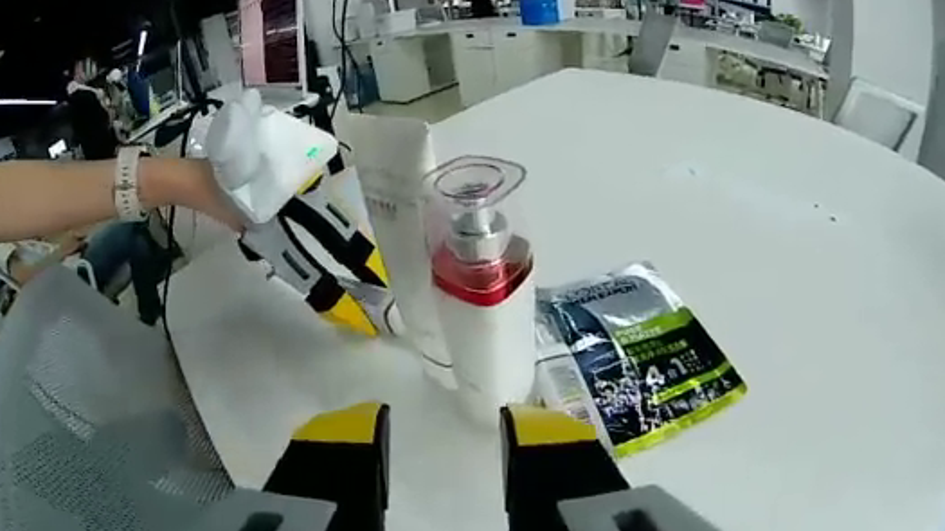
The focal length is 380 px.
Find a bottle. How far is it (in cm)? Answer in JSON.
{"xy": [481, 260], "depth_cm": 15.1}
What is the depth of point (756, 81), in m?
2.770
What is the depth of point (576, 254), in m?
0.344
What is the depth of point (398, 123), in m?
0.151
